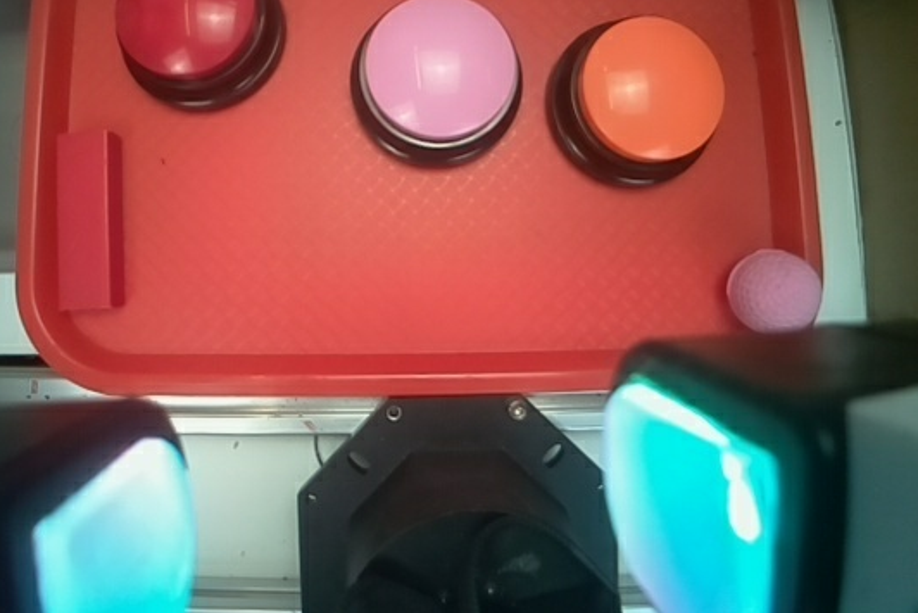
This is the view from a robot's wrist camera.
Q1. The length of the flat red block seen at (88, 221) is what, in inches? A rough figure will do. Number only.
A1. 3

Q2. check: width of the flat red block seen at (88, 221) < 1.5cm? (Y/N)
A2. N

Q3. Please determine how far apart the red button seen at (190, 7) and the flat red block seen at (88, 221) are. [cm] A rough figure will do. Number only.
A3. 12

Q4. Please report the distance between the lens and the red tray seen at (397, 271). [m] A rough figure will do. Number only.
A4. 0.29

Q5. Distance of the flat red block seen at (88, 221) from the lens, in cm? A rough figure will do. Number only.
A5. 28

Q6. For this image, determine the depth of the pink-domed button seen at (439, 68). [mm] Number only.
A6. 264

